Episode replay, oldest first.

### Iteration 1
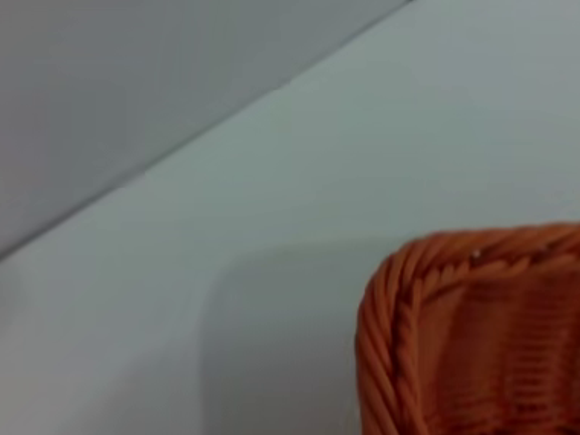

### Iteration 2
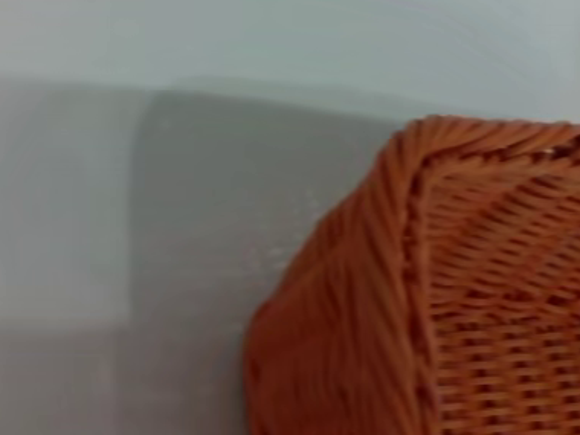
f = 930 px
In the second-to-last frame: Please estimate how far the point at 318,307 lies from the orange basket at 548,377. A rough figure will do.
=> 80 mm
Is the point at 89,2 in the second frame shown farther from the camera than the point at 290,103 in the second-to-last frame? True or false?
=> false
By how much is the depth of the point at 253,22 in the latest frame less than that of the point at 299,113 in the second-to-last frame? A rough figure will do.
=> 58 mm
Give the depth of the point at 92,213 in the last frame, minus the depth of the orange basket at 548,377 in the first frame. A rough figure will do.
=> -63 mm
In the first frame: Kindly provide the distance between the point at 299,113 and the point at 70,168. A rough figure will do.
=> 108 mm
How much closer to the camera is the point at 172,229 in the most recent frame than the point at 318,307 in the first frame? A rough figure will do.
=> 62 mm
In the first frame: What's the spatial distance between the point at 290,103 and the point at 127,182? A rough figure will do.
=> 76 mm
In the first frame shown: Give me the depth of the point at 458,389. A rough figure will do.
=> 318 mm
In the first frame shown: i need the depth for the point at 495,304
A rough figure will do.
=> 292 mm
